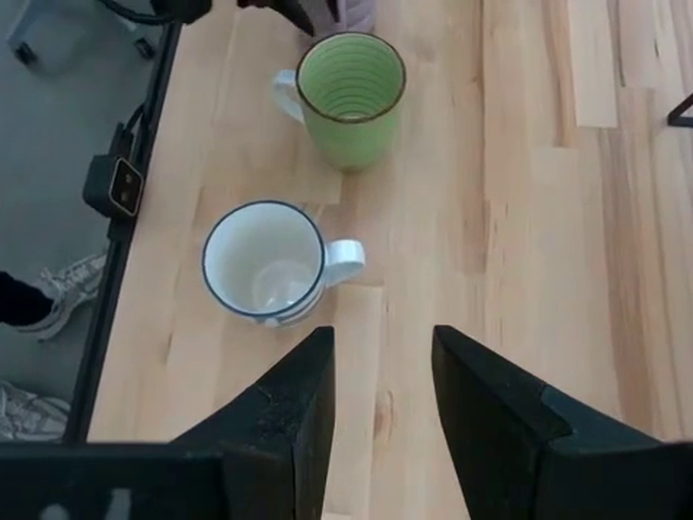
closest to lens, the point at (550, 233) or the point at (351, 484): the point at (351, 484)
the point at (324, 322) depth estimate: 41.4 cm
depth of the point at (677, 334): 40.8 cm
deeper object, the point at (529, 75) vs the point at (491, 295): the point at (529, 75)
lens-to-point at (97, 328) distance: 40.9 cm
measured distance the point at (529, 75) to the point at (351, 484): 43.8 cm
